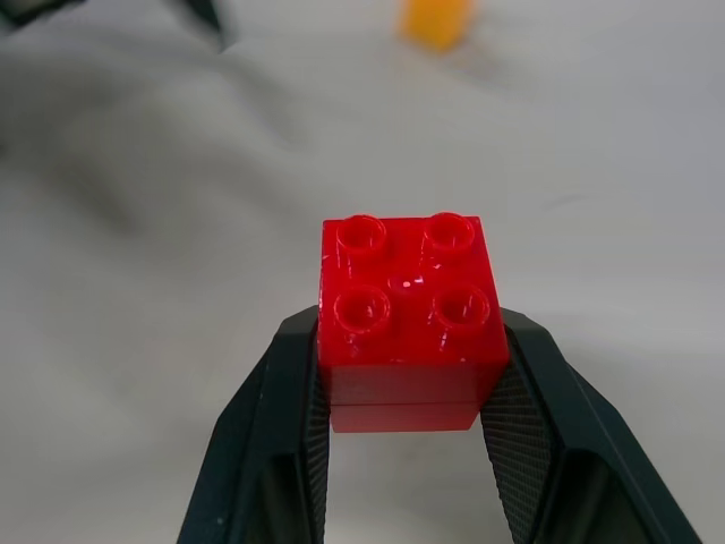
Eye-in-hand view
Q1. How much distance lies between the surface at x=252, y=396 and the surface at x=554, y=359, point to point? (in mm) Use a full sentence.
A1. The real-world distance between the surface at x=252, y=396 and the surface at x=554, y=359 is approximately 47 mm.

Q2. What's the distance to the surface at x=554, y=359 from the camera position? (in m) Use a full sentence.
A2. From the viewpoint of this photo, the surface at x=554, y=359 is 0.070 m away.

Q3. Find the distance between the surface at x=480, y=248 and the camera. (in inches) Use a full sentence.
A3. The distance from the camera to the surface at x=480, y=248 is 3.2 in.

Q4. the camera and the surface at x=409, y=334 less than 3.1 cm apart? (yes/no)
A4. no

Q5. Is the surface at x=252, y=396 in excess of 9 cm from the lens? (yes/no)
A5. no

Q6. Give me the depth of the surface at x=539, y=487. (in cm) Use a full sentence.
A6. The surface at x=539, y=487 appears at a camera distance of 6.2 cm.

